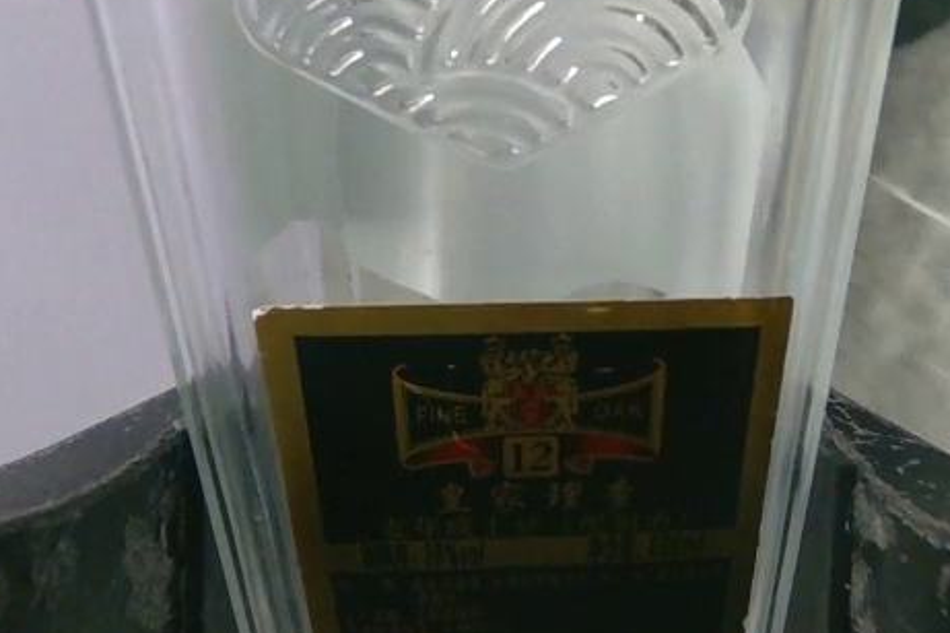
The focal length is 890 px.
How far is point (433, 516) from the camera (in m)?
0.082
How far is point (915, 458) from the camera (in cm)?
9.4
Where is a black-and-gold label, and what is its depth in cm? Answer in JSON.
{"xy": [524, 444], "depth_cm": 7.9}
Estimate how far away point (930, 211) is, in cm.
32.0
